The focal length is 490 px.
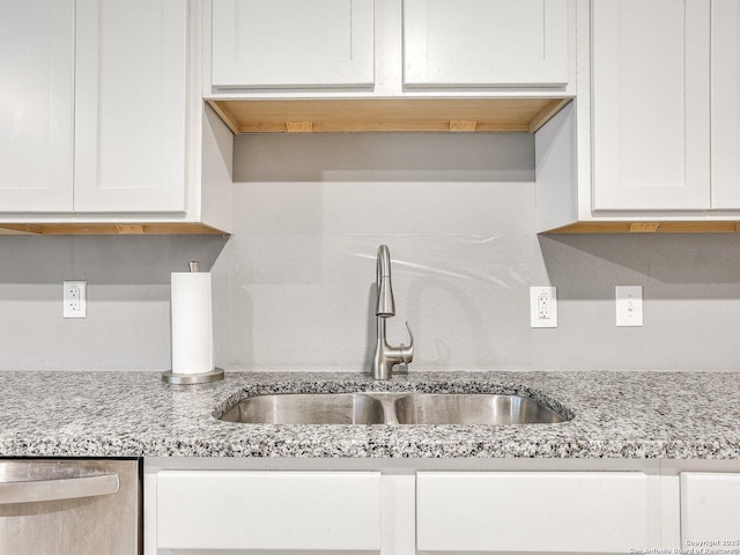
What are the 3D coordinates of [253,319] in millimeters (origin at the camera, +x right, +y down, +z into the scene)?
(-377, 137, 1577)

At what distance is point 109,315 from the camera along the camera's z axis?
159 cm

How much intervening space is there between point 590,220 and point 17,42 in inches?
61.5

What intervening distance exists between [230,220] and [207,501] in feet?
3.00

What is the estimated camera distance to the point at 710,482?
88 cm

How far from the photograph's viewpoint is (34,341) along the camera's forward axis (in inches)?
62.4

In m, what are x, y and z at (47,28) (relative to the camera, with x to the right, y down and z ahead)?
(-0.84, -0.65, 1.27)

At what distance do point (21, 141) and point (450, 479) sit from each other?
134 centimetres

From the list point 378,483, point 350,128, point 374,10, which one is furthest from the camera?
point 350,128

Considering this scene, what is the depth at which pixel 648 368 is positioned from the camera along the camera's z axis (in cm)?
155

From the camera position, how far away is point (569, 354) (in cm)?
156

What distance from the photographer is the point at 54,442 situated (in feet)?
2.94

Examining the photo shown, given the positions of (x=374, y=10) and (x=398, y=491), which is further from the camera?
(x=374, y=10)

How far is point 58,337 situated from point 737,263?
220cm

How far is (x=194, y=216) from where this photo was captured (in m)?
1.29

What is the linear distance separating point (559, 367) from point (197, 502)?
1.14m

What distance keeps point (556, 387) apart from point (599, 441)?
446 mm

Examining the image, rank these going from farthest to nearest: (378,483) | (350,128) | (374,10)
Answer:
(350,128) → (374,10) → (378,483)

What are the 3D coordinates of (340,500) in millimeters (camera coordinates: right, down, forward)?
(-54, 409, 894)

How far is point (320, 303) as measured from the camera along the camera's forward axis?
157 cm

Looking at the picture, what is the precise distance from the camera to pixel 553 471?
0.89 meters

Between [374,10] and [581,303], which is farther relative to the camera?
[581,303]

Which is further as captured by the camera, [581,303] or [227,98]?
[581,303]
